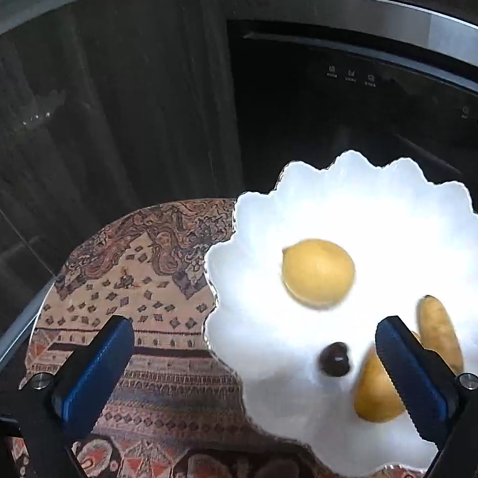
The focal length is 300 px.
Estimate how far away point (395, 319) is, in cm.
9.7
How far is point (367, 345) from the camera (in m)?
0.230
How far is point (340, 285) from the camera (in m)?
0.239
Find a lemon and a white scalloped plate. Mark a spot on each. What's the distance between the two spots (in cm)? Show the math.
Lemon: at (319, 271), depth ≈ 23.3 cm
White scalloped plate: at (414, 237), depth ≈ 28.0 cm
Offset across the image ≈ 11.6 cm
Depth offset = 28.0 - 23.3 = 4.7 cm
Distance = sqrt(offset across the image^2 + depth offset^2) = sqrt(11.6^2 + 4.7^2) = 12.5 cm
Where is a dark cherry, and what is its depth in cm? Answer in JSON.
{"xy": [332, 361], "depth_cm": 20.6}
